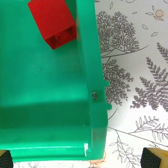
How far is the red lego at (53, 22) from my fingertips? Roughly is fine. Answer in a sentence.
Distance from the claw tips to the red lego at (53, 22) is estimated at 11 centimeters.
